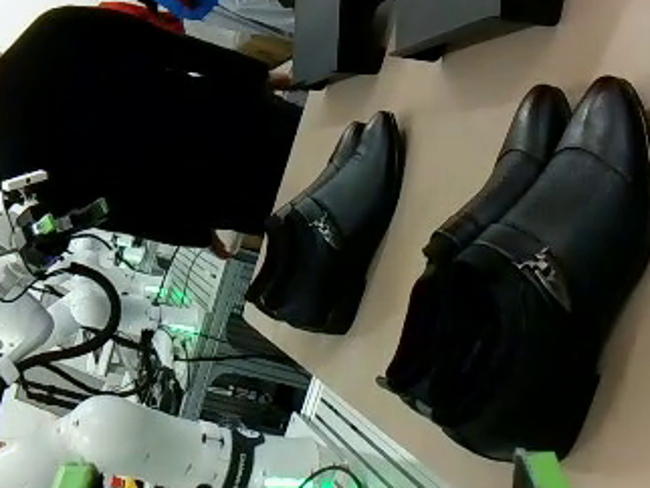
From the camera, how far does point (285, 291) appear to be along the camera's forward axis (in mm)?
853

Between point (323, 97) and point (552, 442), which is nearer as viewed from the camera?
point (552, 442)

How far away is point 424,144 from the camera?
0.81 metres

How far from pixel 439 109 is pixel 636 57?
1.024 feet

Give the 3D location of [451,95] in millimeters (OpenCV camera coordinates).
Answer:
(137, -161, 775)

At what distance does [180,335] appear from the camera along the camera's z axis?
7.230 ft

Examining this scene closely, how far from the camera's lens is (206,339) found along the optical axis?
2161 millimetres

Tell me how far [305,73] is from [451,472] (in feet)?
2.26

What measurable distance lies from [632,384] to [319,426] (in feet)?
2.59

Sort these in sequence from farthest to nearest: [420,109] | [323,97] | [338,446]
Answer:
[323,97] > [338,446] > [420,109]

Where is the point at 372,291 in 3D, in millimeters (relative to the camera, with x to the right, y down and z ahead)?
(53, 53, 815)

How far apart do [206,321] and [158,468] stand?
1.16 metres

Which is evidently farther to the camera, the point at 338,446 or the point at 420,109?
the point at 338,446

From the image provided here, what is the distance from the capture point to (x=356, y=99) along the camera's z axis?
104.4 centimetres

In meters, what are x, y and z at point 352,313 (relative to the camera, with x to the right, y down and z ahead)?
(0.032, 0.080, 0.839)

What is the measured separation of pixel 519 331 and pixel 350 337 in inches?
16.51

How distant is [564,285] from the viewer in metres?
0.43

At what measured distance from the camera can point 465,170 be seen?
705mm

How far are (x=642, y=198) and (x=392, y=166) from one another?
1.348ft

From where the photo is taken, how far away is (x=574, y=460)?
0.45 m

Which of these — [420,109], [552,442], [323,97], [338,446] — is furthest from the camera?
[323,97]

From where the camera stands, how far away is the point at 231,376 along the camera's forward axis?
230.1cm
